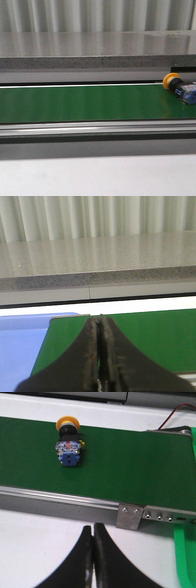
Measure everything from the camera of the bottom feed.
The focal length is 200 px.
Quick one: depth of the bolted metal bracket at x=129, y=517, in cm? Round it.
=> 29
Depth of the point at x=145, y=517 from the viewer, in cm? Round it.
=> 28
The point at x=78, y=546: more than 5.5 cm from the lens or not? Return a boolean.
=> true
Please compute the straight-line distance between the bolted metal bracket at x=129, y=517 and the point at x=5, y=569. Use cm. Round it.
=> 20
